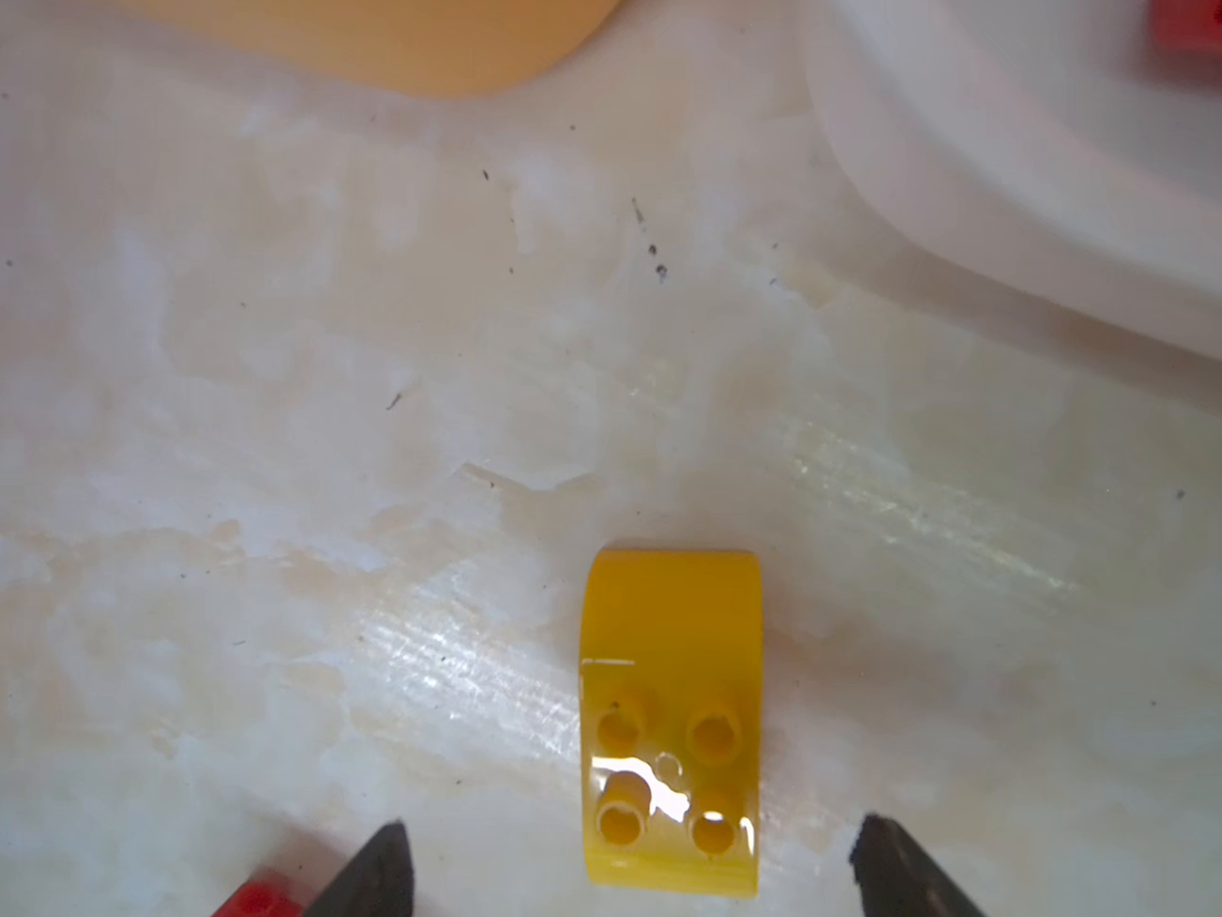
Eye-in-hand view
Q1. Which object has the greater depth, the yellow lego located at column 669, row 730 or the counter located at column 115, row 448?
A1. The counter is the more distant one.

